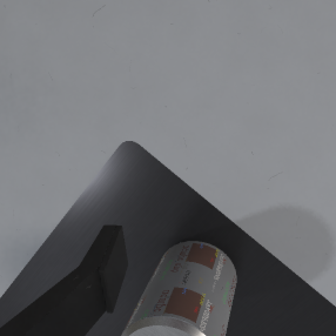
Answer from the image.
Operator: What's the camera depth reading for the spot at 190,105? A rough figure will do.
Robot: About 35 centimetres
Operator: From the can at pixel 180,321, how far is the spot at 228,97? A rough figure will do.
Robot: About 17 centimetres
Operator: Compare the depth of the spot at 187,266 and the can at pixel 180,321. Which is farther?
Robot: The spot at 187,266
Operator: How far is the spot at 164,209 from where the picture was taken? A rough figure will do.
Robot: About 39 centimetres
